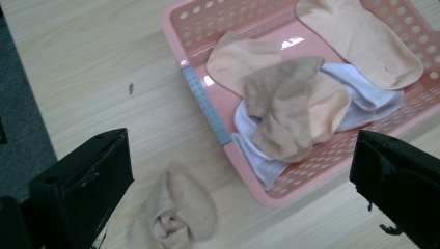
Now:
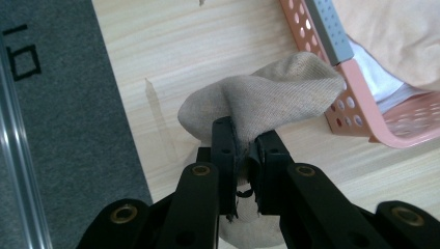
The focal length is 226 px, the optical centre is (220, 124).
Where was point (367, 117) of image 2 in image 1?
[248, 186]
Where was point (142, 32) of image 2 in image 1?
[82, 123]
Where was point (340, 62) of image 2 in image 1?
[223, 145]
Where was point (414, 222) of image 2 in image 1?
on the gripper
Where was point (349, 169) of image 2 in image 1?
[271, 216]
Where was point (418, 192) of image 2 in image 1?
[331, 226]
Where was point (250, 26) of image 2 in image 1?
[173, 106]
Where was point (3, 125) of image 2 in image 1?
out of view
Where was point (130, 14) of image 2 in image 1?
[71, 108]
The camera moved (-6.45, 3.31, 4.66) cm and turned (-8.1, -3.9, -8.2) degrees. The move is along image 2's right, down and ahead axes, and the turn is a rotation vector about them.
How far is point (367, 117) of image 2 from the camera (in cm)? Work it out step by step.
Same point in image 1: (248, 186)
Lens distortion: small
With the camera's turn undone = (248, 186) rotated by (8.1, 3.9, 8.2) degrees = (256, 158)
Shift in x = 256 - 367 = -111 px
Pixels from centre = 256 - 220 = 36 px
Depth = (focal length * move right - pixels from centre * move ahead) / shift = (226 * (-6.45) - 36 * 4.66) / (-111) = (-1457.7 - 167.76) / (-111) = -1625.46 / (-111) = 14.6 cm
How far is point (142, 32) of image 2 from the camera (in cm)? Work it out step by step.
Same point in image 1: (82, 123)
Lens distortion: small
With the camera's turn undone = (82, 123) rotated by (8.1, 3.9, 8.2) degrees = (104, 73)
Shift in y = 73 - 32 = 41 px
Pixels from centre = 73 - 124 = -51 px
Depth = (focal length * move down - pixels from centre * move ahead) / shift = (226 * 3.31 - (-51) * 4.66) / 41 = (748.06 - (-237.66)) / 41 = 985.72 / 41 = 24.0 cm
